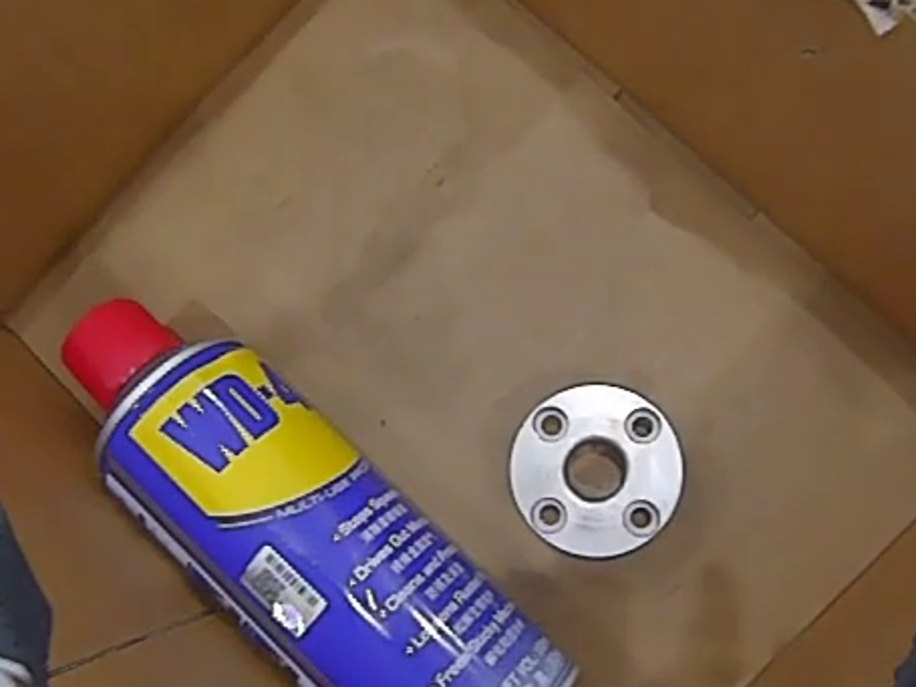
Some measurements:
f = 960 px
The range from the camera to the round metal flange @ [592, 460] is 32.4cm.
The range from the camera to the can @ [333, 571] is 28.1cm.
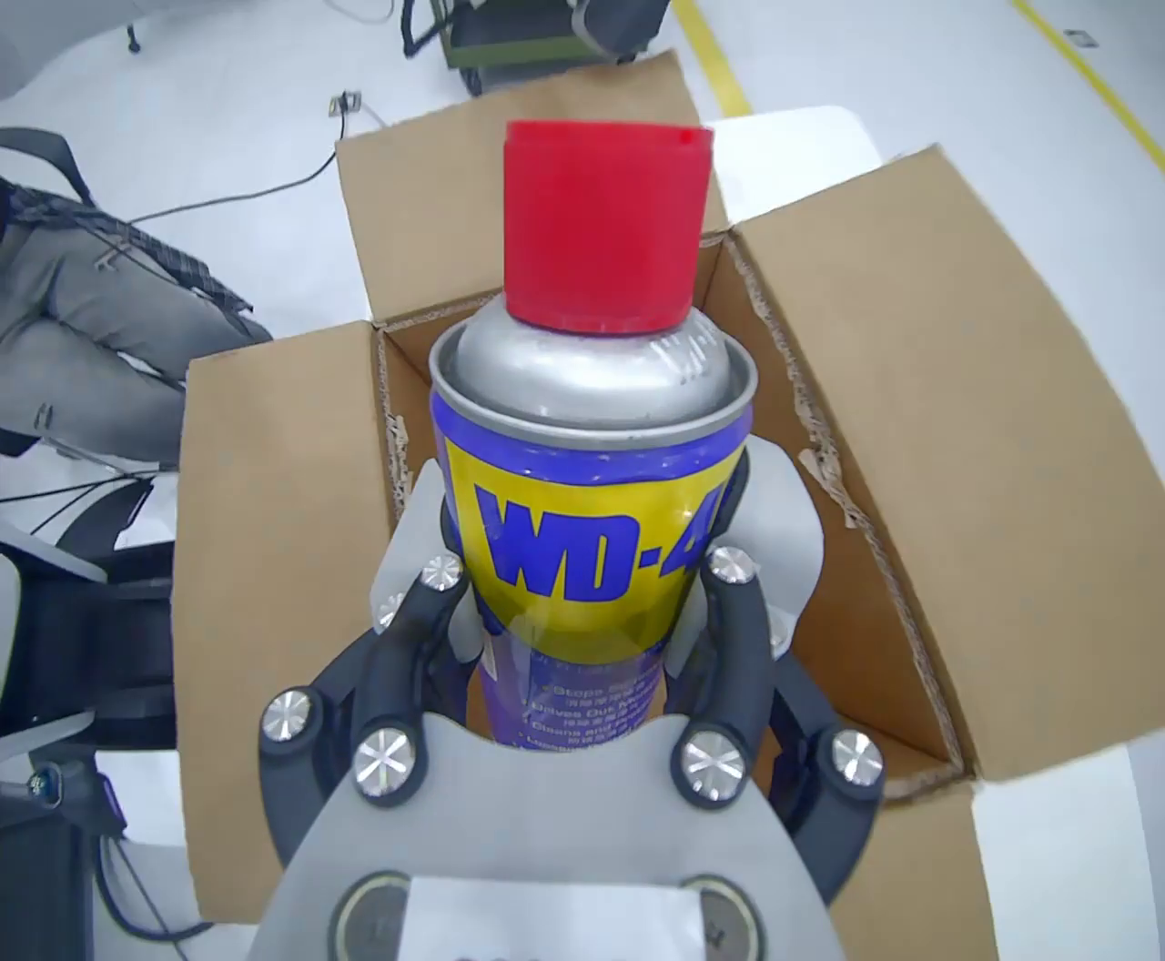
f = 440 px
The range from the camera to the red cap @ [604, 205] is 6.1cm.
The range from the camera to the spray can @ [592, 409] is 6.9cm.
